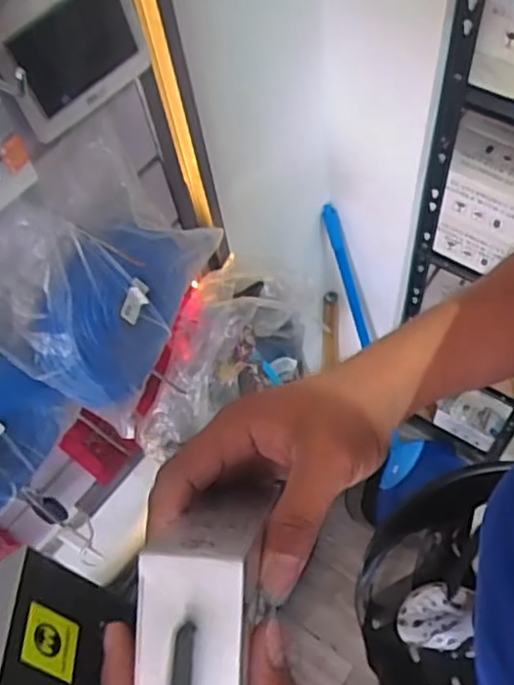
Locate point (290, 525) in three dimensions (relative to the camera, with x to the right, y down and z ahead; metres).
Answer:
(0.015, 0.082, 0.298)

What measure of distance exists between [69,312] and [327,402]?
333 mm

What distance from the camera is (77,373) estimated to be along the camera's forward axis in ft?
2.005

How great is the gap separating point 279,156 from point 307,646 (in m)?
1.142

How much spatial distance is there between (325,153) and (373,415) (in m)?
0.777

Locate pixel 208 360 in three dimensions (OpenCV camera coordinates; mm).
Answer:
(-60, 22, 820)

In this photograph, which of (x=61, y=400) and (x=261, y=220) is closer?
(x=61, y=400)

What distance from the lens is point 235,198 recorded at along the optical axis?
3.566 feet

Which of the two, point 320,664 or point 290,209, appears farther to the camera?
point 320,664

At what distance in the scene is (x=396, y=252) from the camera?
1.150 metres

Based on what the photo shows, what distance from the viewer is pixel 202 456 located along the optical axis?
0.312 m

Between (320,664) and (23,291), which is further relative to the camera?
(320,664)

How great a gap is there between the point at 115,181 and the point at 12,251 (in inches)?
4.40

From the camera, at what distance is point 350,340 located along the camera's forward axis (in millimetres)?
1396

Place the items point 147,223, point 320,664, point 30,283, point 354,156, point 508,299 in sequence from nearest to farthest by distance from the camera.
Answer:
point 508,299
point 30,283
point 147,223
point 354,156
point 320,664

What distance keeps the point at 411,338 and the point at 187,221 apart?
0.462m

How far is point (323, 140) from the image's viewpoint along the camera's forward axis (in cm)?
100.4

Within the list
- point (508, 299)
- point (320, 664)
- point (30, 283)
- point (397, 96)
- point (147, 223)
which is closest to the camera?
point (508, 299)

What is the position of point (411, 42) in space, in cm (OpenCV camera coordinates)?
(20.0, -38.9, 84.2)

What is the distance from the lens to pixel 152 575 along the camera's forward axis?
0.239m

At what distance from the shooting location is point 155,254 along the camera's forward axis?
65.0 centimetres

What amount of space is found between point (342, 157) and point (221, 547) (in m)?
0.878

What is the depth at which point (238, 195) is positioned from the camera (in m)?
1.080
